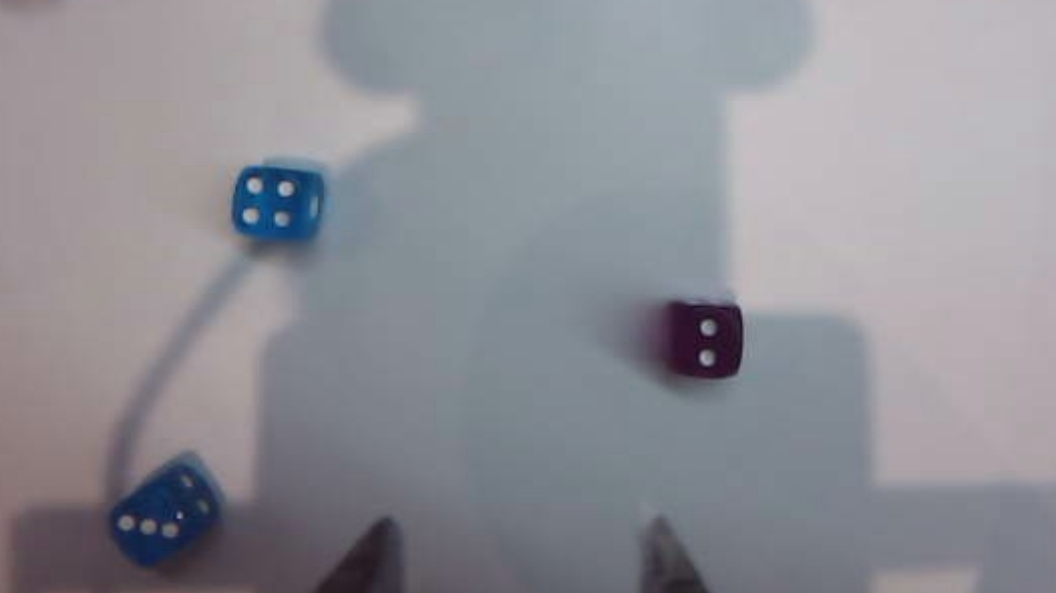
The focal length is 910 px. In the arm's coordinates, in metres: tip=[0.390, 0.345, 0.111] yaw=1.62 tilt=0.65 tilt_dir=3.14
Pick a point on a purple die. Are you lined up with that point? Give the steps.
Purple die: pixel (702, 338)
Where the gripper would land if lowered vertically: (545, 413)
Error right in the picture ~ 0.025 m
Error up in the picture ~ 0.014 m
Picture right, in the arm's axes = (cos(yaw), sin(yaw)) = (cos(1.62), sin(1.62)) = (-0.049, 0.999)
Picture up, in the arm's axes = (-sin(yaw), cos(yaw)) = (-0.999, -0.049)
Move = error right * picture right + error up * picture up = 0.025 * (-0.049, 0.999) + 0.014 * (-0.999, -0.049) = (-0.015, 0.024) m
Target = tip + move = (0.390, 0.345) + (-0.015, 0.024) = (0.375, 0.369) m
Length of the move = sqrt((-0.015)**2 + 0.024**2) = 0.028 m
Lined up (within 0.02 m)? 0.028 >= 0.02, so no
